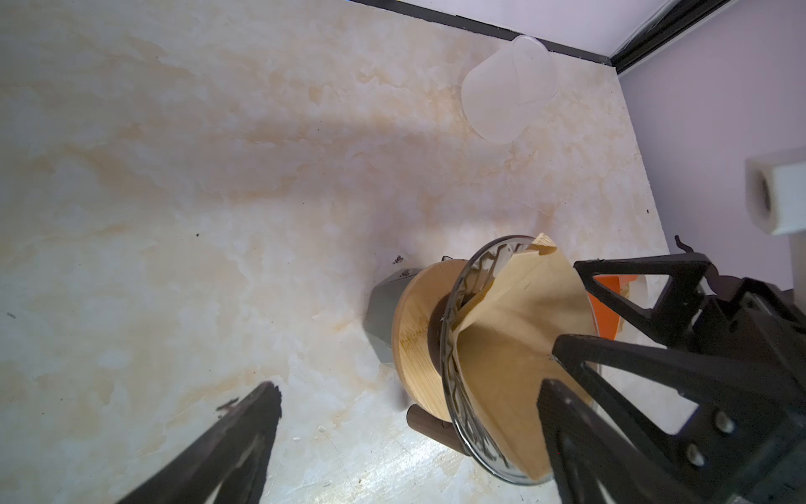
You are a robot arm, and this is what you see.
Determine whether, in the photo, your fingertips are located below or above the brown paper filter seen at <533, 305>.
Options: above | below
below
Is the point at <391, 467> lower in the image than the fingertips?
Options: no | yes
yes
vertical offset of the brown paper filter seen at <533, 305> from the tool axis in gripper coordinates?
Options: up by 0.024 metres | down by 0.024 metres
down by 0.024 metres
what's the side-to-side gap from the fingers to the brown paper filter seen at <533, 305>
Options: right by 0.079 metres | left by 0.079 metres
right by 0.079 metres
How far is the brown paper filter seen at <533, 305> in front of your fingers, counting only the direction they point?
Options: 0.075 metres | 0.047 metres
0.075 metres
